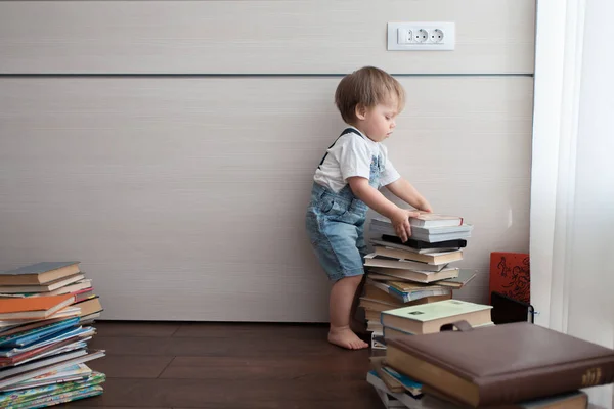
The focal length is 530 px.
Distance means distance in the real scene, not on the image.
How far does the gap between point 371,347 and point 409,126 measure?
2.39 feet

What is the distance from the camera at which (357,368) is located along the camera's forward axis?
1.40 metres

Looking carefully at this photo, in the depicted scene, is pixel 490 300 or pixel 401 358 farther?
pixel 490 300

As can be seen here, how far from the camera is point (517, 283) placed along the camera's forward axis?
1699mm

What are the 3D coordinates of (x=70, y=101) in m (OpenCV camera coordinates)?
(-0.81, -0.35, 1.82)

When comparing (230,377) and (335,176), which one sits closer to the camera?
(230,377)

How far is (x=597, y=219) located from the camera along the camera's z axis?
128 cm

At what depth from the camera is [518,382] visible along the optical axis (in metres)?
0.86

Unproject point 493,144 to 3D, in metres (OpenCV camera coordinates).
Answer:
(0.62, -0.20, 1.77)

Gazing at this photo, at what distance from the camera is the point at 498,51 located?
5.70ft

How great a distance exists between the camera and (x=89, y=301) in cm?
152

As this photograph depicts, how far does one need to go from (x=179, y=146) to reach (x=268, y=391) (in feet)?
3.00

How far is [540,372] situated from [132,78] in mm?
1520

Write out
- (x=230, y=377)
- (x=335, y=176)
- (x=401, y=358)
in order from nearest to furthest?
(x=401, y=358)
(x=230, y=377)
(x=335, y=176)

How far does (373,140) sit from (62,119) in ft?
3.48

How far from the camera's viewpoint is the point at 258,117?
5.87 feet

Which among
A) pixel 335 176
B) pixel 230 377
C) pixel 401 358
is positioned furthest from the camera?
pixel 335 176

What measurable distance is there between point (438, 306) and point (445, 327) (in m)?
0.07

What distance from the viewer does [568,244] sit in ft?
4.52

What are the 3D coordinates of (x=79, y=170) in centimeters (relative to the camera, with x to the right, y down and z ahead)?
(-78, -12, 183)

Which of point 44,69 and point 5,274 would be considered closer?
point 5,274

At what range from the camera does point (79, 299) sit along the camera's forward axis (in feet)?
4.92

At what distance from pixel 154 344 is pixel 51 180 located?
0.70 metres
